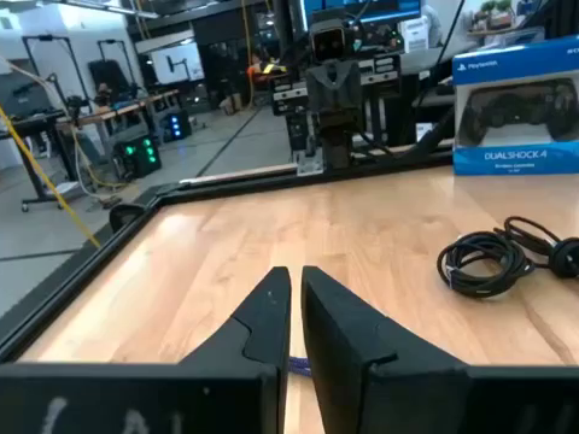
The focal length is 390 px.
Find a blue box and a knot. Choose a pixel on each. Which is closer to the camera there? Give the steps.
Blue box: pixel (524, 83), depth ≈ 55.7 cm
Knot: pixel (572, 263), depth ≈ 34.2 cm
Compare the depths: 34.2 < 55.7
Closer to the camera: knot
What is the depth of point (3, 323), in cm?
220.3
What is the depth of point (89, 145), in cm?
471.2
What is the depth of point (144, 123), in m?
5.511
